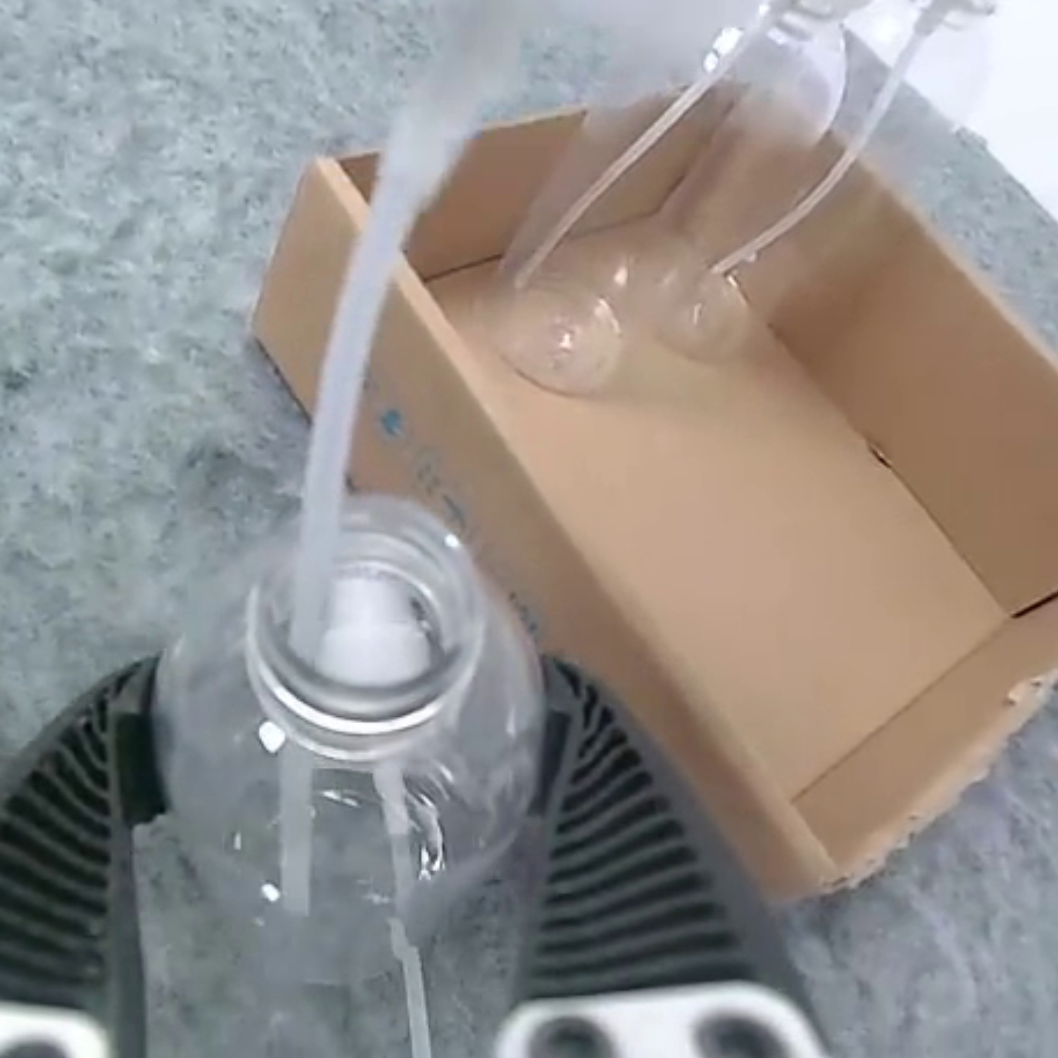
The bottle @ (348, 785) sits 11.3 cm from the camera.
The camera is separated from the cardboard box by 26.3 cm.
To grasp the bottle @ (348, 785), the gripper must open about 4.6 cm.
